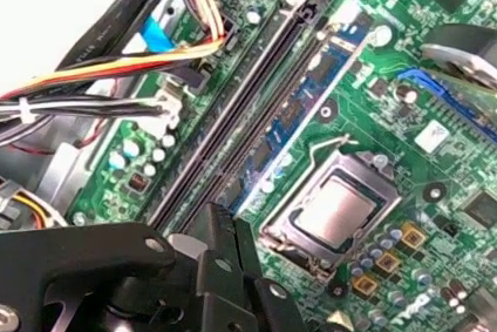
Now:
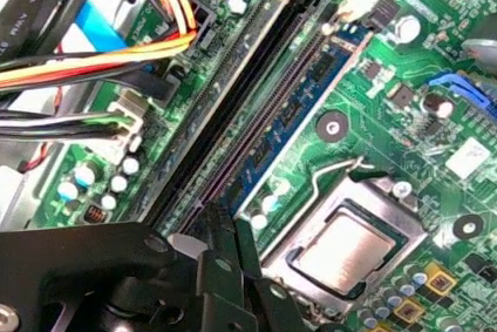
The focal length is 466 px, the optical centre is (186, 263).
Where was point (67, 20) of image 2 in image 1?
[134, 29]
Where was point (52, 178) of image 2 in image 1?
[102, 153]
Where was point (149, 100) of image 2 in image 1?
[184, 89]
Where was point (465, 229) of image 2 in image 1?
[432, 194]
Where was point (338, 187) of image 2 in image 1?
[330, 159]
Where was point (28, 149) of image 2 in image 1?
[82, 130]
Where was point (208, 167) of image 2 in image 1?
[227, 143]
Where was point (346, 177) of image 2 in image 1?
[336, 151]
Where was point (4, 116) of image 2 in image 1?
[86, 98]
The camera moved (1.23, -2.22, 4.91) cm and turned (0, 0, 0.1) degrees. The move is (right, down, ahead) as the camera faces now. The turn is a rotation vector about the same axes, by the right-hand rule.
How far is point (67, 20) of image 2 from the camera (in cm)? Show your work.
In image 1: (134, 29)
Lens distortion: small
With the camera's turn undone = (134, 29) rotated by (0, 0, -0.1) degrees = (134, 29)
Parallax in x = 134 − 67 = 67 px
Pixels from centre = 134 − 186 = -52 px
Depth = (focal length × move right − pixels from centre × move ahead) / parallax = (466 × 1.23 − (-52) × 4.91) / 67 = (573.18 − (-255.32)) / 67 = 828.5 / 67 = 12.4 cm
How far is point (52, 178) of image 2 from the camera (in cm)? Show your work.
In image 1: (102, 153)
Lens distortion: small
With the camera's turn undone = (102, 153) rotated by (0, 0, -0.1) degrees = (102, 153)
Parallax in x = 102 − 52 = 50 px
Pixels from centre = 102 − 186 = -84 px
Depth = (focal length × move right − pixels from centre × move ahead) / parallax = (466 × 1.23 − (-84) × 4.91) / 50 = (573.18 − (-412.44)) / 50 = 985.62 / 50 = 19.7 cm
